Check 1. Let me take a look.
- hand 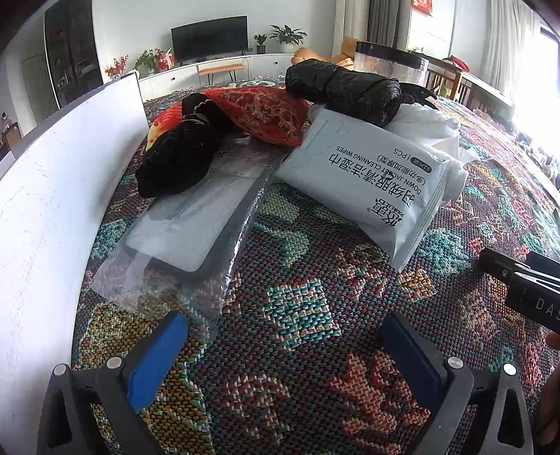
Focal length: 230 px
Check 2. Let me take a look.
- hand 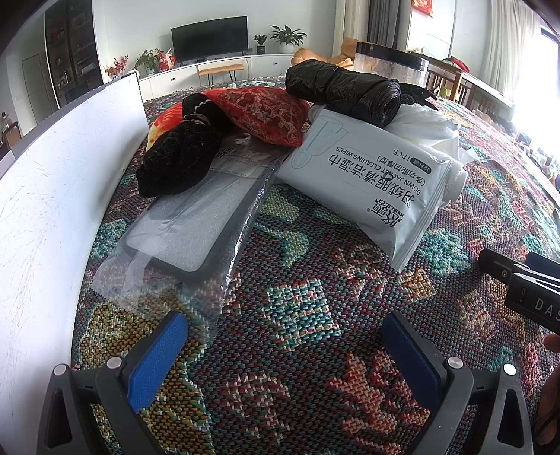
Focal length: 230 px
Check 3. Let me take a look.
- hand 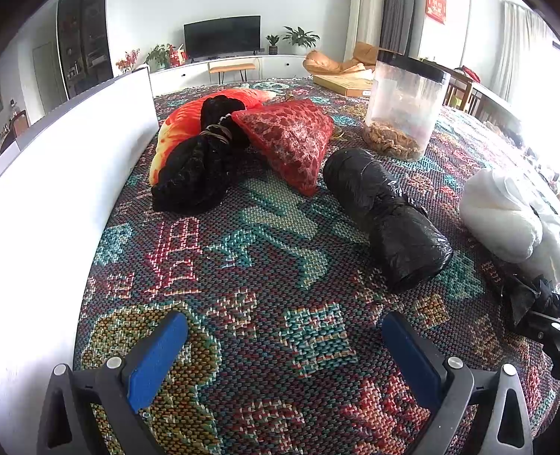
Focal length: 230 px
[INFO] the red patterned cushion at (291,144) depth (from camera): 16.2 cm.
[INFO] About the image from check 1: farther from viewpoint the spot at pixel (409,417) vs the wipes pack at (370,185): The wipes pack at (370,185).
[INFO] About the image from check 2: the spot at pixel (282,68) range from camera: 226.3 cm.
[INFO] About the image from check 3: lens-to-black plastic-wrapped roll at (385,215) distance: 12.4 cm.
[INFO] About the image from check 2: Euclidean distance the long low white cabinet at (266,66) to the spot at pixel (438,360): 290.7 cm.
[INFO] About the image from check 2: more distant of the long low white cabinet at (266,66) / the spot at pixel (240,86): The long low white cabinet at (266,66).
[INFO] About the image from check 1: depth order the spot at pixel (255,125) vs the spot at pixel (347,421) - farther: The spot at pixel (255,125).
